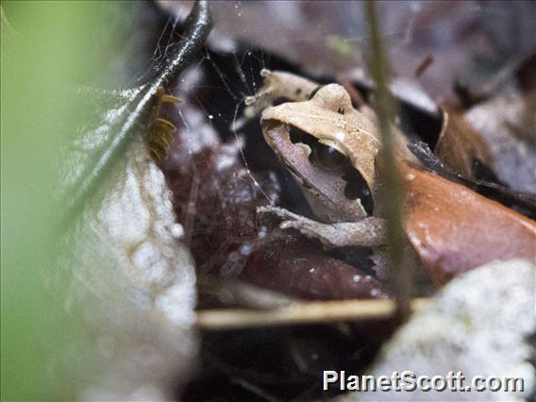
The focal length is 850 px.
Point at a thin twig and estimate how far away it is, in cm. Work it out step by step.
Position in the image: (302, 313)
Edges: (196, 321), (428, 302)
Size in the image = sqrt((428 - 196)^2 + (321 - 302)^2) = 233 px
Actual size ≈ 2.4 cm
Depth = focal length * actual size / size in the image = 850 * 2.4 / 233 = 8.8 cm
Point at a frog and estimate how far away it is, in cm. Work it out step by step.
Position in the image: (326, 159)
Edges: (284, 72), (363, 245)
Size in the image = sqrt((363 - 284)^2 + (245 - 72)^2) = 190 px
Actual size ≈ 2.5 cm
Depth = focal length * actual size / size in the image = 850 * 2.5 / 190 = 11.2 cm
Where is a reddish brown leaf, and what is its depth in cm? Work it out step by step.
Position in the image: (460, 226)
Edges: (406, 205), (535, 256)
Size in the image = sqrt((535 - 406)^2 + (256 - 205)^2) = 139 px
Actual size ≈ 1.6 cm
Depth = focal length * actual size / size in the image = 850 * 1.6 / 139 = 9.8 cm
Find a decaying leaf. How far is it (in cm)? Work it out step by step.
Position in the image: (132, 285)
Edges: (134, 140), (143, 396)
Size in the image = sqrt((143 - 134)^2 + (396 - 140)^2) = 256 px
Actual size ≈ 2.7 cm
Depth = focal length * actual size / size in the image = 850 * 2.7 / 256 = 9.0 cm
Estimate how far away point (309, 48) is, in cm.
14.4
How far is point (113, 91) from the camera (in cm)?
10.2
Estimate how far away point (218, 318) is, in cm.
8.7
